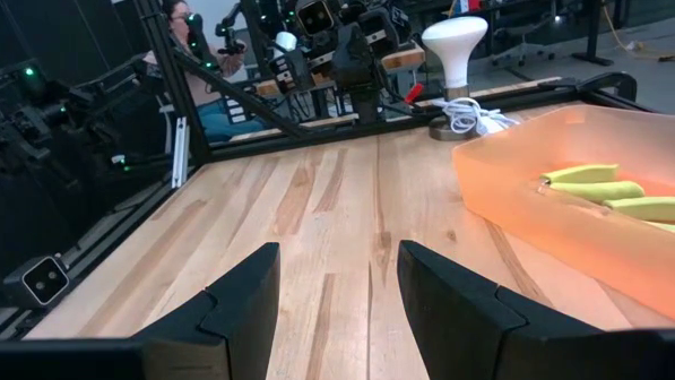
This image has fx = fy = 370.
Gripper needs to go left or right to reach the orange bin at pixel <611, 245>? right
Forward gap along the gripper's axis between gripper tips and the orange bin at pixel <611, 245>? roughly 13.4 centimetres
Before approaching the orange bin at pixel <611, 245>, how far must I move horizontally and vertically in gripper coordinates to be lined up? right: 20.1 centimetres / down: 6.7 centimetres
